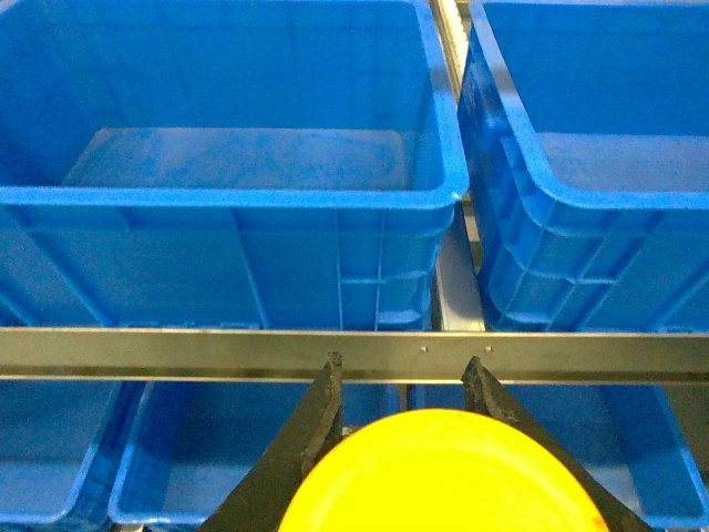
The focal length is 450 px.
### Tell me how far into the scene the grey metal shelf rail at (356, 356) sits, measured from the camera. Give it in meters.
0.381

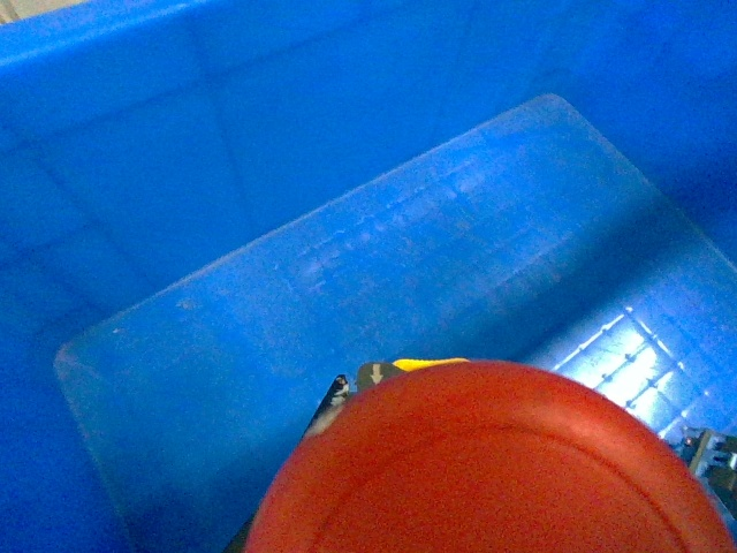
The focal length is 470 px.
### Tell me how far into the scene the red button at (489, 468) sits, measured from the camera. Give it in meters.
0.064

